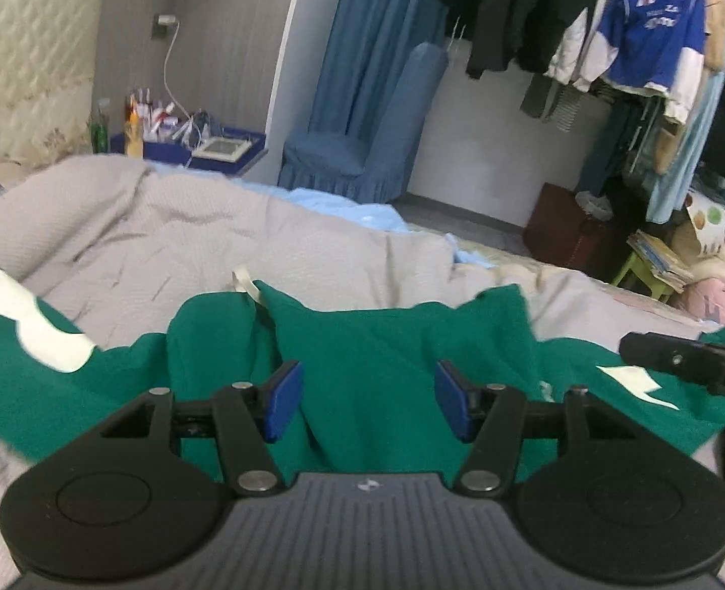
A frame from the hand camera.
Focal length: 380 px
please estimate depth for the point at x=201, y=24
approximately 101.1 cm
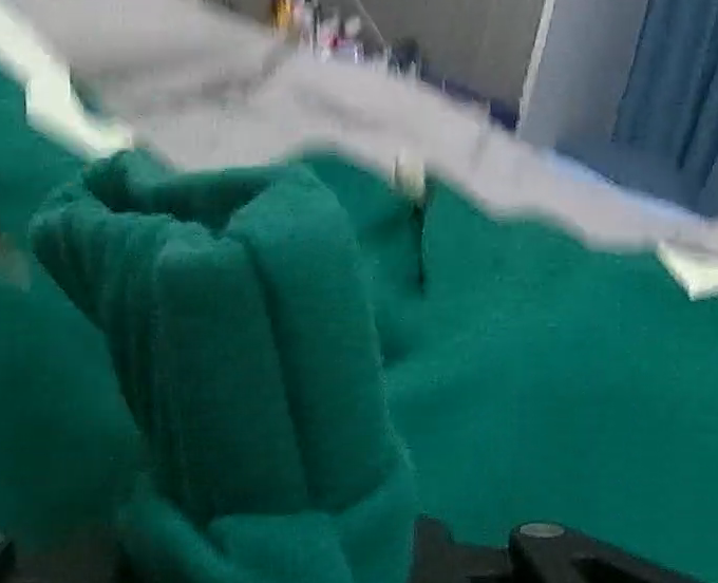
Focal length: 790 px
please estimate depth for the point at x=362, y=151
approximately 69.9 cm
